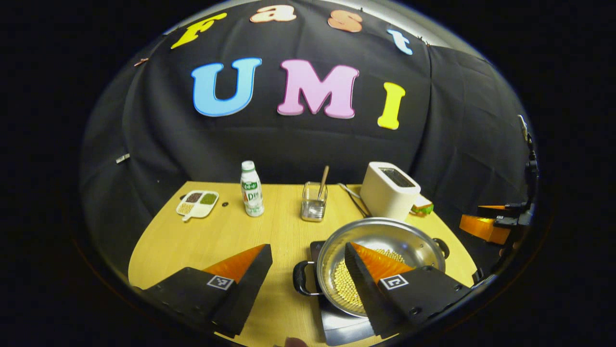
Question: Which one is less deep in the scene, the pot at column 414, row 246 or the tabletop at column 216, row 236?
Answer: It looks like the pot is nearer.

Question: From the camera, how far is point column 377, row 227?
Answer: About 29.3 cm from the camera.

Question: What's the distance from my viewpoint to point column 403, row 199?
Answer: Around 37.5 cm.

